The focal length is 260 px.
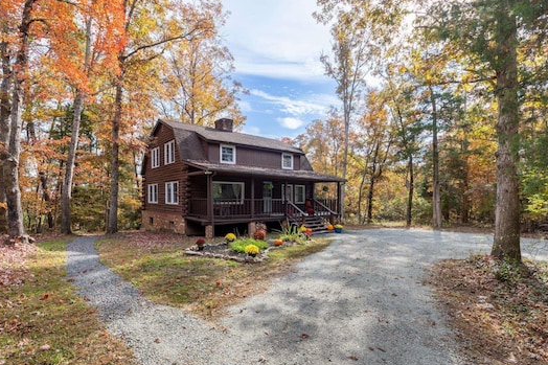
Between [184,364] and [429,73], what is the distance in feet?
34.1

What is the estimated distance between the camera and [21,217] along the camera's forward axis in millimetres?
9332

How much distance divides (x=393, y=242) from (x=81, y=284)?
38.0 ft

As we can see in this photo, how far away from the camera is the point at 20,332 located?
3.56 meters

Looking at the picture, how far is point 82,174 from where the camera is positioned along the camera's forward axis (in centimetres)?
1768

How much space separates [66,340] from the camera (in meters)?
3.40

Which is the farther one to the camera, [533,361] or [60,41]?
[60,41]

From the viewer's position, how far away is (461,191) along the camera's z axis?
20845mm

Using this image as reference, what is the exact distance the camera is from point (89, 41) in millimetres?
12896

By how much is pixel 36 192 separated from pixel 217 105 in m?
15.1

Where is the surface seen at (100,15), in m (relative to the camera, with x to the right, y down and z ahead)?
(-6.99, -6.67, 10.53)

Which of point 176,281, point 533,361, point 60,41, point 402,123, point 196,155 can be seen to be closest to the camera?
point 533,361

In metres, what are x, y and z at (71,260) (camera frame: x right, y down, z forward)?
(-6.41, 2.49, 7.74)

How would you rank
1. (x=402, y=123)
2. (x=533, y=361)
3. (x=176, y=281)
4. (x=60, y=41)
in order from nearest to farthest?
(x=533, y=361), (x=176, y=281), (x=60, y=41), (x=402, y=123)

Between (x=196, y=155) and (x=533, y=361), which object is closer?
(x=533, y=361)

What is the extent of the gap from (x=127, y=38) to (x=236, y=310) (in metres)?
14.7

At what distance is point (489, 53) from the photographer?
5228 millimetres

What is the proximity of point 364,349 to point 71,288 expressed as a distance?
603cm

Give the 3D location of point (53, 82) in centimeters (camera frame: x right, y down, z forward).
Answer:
(-963, -434, 1111)

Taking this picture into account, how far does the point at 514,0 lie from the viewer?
4737 millimetres

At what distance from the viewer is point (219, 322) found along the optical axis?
13.7 ft

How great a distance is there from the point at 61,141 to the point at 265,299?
1744 centimetres

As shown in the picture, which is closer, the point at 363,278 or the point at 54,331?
the point at 54,331
